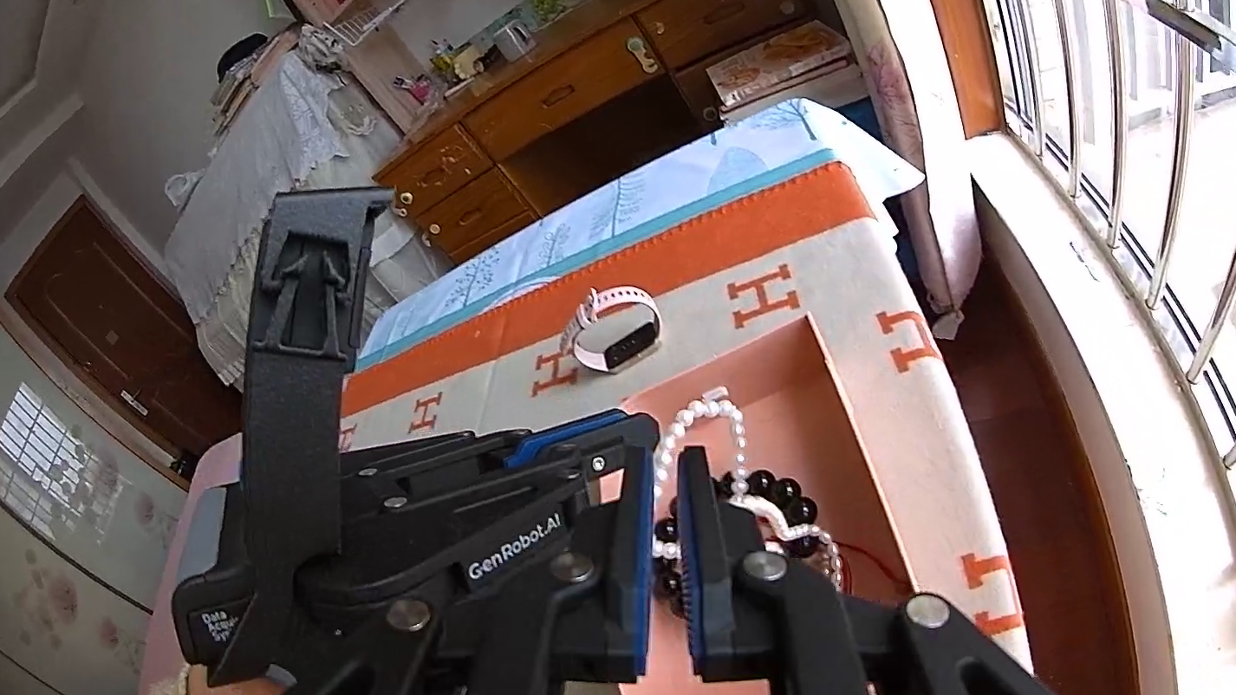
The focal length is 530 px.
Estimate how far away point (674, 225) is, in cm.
45.7
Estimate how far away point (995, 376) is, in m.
0.836
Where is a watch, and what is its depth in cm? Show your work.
Location: (642, 338)
Edge pixels: (579, 305), (647, 350)
Apparent size = sqrt((647 - 579)**2 + (350 - 305)**2) = 82 px
Actual size ~ 5.9 cm
Distance = focal length * actual size / apparent size = 530 * 5.9 / 82 = 38.1 cm
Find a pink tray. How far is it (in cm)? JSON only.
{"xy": [782, 381], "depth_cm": 28.9}
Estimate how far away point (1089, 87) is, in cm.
47.4
